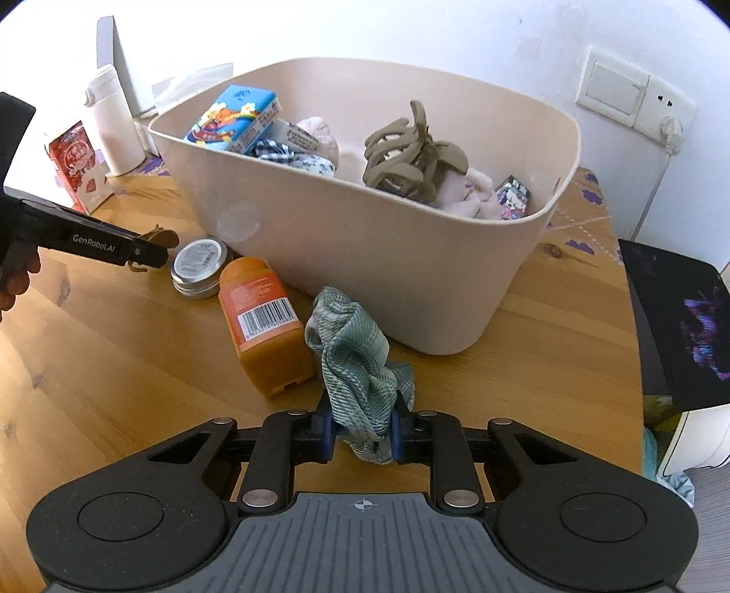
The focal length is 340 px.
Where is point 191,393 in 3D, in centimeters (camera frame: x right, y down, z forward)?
(-11.1, 4.8, 20.2)

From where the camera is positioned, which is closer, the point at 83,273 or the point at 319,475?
the point at 319,475

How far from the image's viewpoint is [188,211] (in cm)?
31.8

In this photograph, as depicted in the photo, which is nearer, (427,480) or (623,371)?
(427,480)

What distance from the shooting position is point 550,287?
0.245 metres

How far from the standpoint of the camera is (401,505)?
0.185 feet

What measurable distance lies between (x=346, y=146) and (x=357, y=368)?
31.1cm

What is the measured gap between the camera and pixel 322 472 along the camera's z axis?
17.4 centimetres

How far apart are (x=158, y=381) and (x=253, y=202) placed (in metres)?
0.140

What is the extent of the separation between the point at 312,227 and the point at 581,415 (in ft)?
0.652

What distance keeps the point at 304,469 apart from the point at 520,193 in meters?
0.263

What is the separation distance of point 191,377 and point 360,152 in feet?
0.921

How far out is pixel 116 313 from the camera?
24.3 cm

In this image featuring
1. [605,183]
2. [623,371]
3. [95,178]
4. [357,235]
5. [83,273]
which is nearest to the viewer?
[357,235]

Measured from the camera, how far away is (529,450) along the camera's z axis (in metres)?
0.078

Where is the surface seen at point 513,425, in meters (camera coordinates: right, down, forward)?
(0.043, 0.030, 0.087)

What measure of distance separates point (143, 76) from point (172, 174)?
51.0cm

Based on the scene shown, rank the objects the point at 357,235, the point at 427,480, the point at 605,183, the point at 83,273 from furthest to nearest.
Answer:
the point at 605,183, the point at 83,273, the point at 427,480, the point at 357,235

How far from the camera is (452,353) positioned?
204 millimetres

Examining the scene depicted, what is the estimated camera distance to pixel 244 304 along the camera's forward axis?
174 millimetres

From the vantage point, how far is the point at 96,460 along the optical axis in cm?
17.1

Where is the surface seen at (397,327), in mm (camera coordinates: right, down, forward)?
(20, 4, 196)

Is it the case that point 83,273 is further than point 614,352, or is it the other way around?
point 83,273
